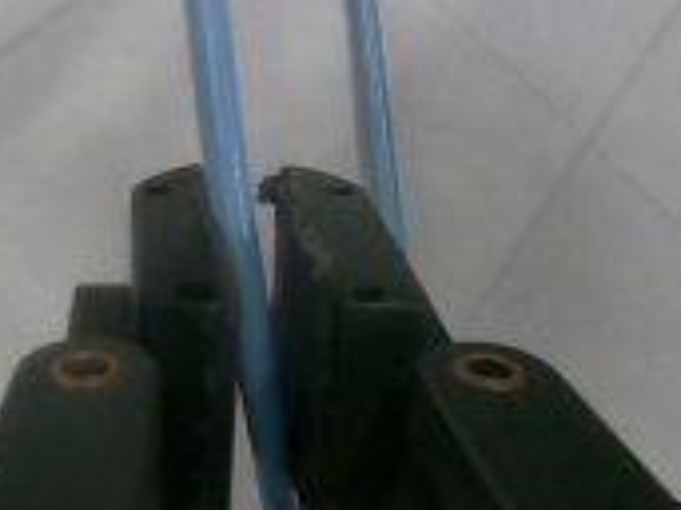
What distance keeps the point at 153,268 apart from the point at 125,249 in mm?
50

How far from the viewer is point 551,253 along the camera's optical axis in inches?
7.19

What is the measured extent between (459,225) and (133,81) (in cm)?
6.8

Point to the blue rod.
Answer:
(217, 21)

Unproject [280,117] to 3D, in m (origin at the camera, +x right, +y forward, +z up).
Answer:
(-0.012, 0.165, 0.026)

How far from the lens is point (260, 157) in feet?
0.519

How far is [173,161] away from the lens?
149mm

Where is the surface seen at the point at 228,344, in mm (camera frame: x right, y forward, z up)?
(-11, 86, -9)

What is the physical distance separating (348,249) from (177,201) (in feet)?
0.081

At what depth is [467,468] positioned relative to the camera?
68mm

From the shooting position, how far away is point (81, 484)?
0.198 feet

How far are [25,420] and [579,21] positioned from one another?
0.604 feet

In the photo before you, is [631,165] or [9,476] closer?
[9,476]

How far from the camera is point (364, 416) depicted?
8.7 cm

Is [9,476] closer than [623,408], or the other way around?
[9,476]

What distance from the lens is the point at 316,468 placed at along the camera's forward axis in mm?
89

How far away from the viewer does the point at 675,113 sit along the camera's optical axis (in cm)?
22.1
